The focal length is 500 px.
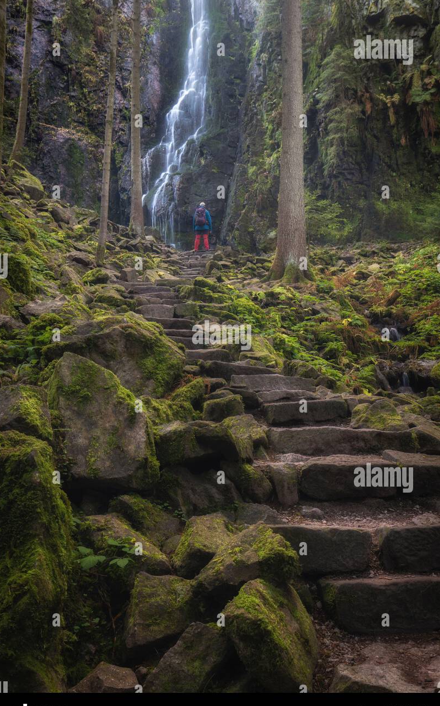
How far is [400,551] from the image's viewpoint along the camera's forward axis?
367cm

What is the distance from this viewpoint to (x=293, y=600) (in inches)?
121

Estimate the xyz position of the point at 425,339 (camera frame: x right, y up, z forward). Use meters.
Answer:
(4.20, 0.27, 10.29)

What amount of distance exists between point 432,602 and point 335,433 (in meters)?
2.13

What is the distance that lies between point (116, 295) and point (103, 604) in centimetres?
600

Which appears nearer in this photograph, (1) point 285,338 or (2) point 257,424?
(2) point 257,424

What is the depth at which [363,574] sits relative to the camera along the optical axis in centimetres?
362

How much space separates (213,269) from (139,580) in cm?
1185

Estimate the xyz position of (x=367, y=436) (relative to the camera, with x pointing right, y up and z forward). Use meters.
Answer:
(1.54, -0.87, 5.24)

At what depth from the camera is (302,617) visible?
3018mm

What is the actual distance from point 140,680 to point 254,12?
33.9 meters

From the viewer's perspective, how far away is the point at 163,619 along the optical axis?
283 centimetres

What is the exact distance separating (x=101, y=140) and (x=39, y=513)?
26.7 metres

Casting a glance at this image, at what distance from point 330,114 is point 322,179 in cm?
220

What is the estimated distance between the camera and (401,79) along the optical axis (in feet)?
54.5

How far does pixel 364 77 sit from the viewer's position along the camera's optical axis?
1761cm

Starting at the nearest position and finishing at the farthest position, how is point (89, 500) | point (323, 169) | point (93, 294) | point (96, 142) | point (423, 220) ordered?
point (89, 500) < point (93, 294) < point (423, 220) < point (323, 169) < point (96, 142)

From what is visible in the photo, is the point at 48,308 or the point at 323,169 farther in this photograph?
the point at 323,169

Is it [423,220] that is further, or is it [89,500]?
[423,220]

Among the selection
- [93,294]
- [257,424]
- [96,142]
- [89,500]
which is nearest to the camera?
[89,500]

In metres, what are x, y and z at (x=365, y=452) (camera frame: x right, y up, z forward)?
(1.50, -1.02, 5.17)

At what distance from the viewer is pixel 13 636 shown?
2342 mm

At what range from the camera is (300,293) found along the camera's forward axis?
40.6 ft
